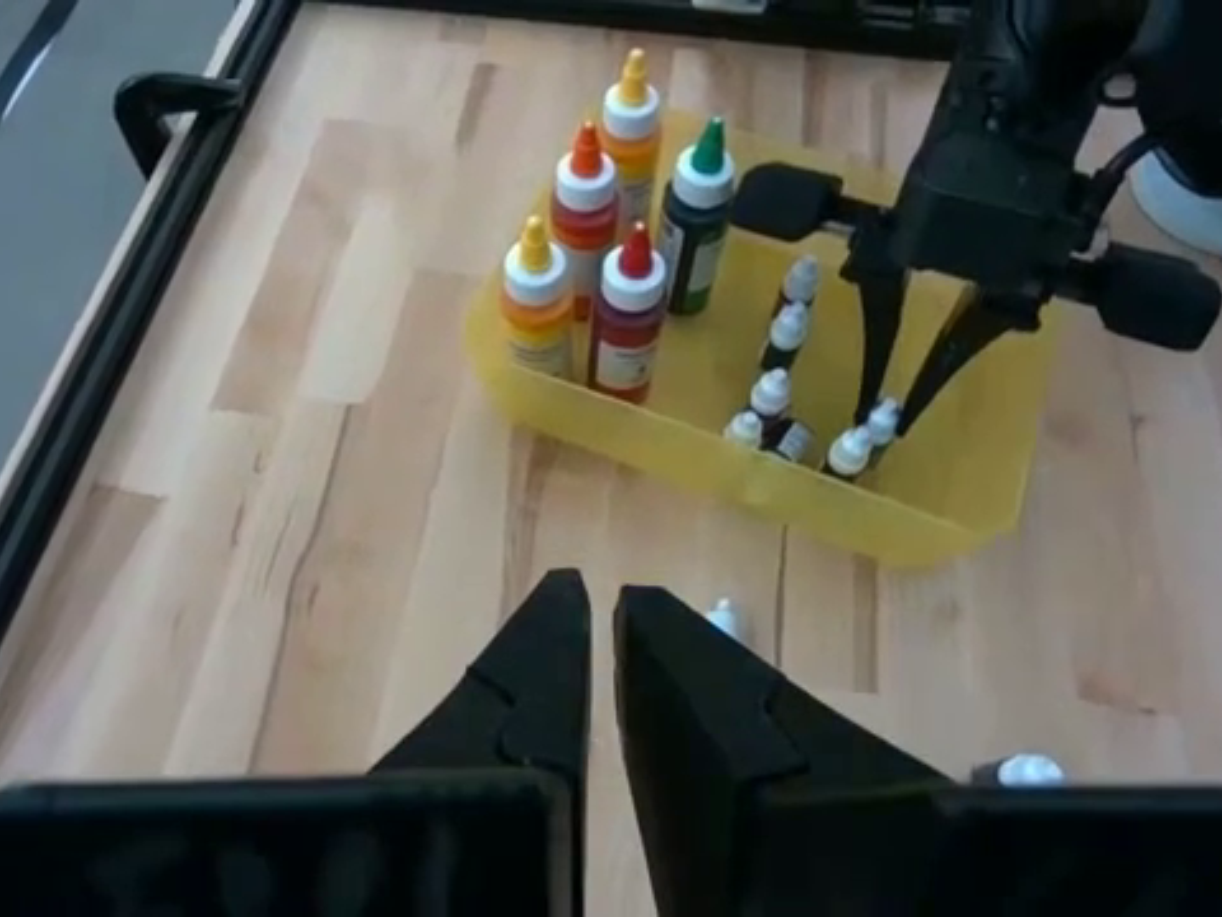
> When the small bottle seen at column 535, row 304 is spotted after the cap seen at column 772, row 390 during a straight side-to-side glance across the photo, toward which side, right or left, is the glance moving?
left
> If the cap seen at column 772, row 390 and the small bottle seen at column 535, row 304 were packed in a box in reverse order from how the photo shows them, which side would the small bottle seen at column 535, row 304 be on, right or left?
right
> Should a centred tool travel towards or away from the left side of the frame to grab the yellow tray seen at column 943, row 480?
away from
